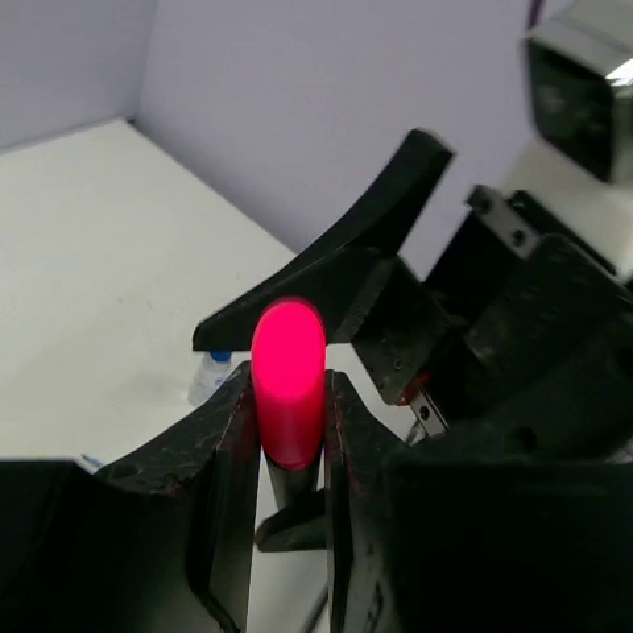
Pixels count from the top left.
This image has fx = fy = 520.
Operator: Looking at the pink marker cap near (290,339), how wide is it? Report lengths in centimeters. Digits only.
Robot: 1.6
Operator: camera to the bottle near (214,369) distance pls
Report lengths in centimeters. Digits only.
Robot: 55.5
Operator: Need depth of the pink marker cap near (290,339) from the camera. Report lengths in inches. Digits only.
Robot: 4.6
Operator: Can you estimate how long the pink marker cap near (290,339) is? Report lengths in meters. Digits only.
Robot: 0.041
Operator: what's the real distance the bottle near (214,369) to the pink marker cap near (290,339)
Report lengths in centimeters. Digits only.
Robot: 45.3
